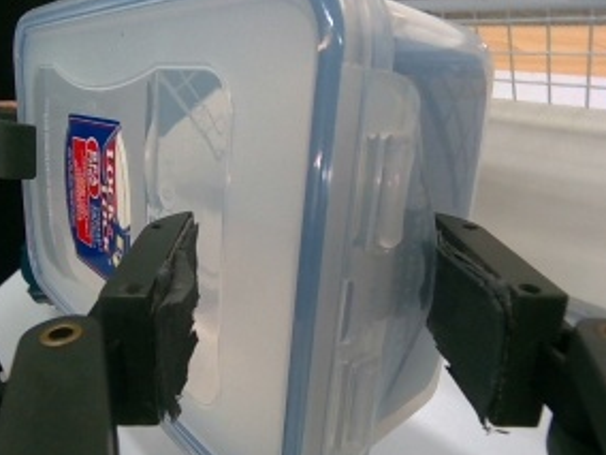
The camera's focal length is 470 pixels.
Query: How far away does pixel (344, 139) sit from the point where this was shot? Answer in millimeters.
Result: Looks like 72 mm.
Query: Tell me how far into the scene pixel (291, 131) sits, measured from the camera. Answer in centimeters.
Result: The depth is 7.7 cm.
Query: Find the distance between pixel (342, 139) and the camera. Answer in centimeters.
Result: It's roughly 7.1 cm from the lens.
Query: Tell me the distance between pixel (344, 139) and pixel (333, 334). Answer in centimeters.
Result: About 3.3 cm, straight-line.
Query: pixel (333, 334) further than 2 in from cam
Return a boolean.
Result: True
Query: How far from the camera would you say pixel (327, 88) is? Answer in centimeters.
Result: Its depth is about 7.0 cm.
